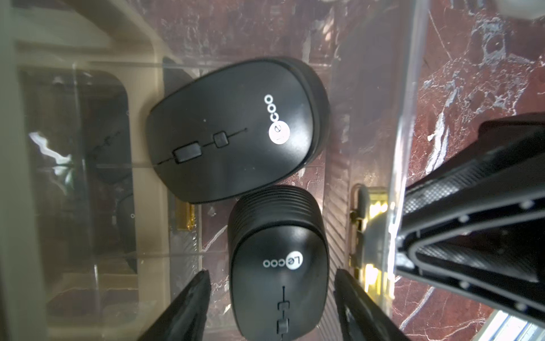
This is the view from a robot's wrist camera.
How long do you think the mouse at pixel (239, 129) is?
9.6 centimetres.
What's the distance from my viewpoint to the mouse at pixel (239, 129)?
8.9 centimetres.
